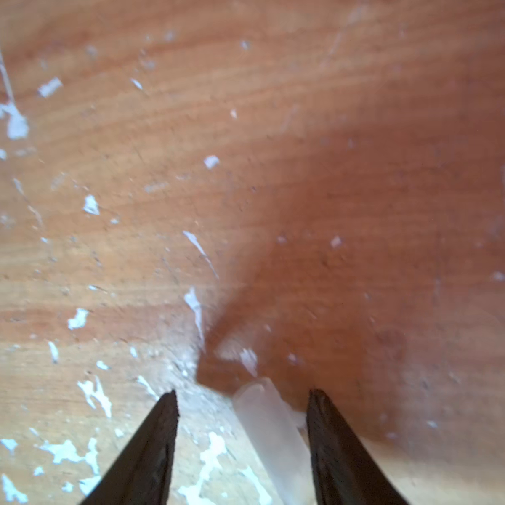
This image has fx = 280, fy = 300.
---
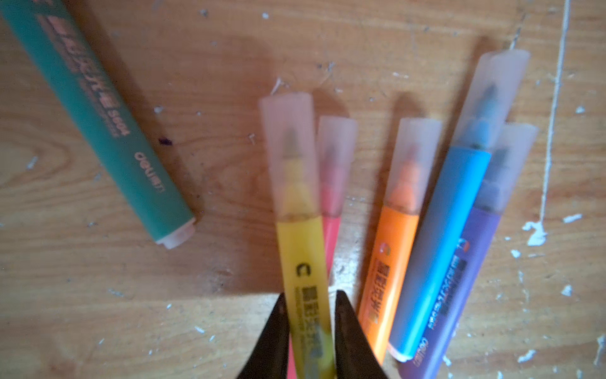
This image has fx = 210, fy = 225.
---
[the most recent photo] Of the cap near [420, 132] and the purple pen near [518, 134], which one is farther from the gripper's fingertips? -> purple pen
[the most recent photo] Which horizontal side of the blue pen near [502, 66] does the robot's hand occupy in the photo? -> left
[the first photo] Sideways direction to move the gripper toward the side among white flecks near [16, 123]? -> left
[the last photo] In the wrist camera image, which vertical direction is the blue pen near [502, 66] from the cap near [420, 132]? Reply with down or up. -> up
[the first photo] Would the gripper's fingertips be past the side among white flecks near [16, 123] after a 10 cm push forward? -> yes
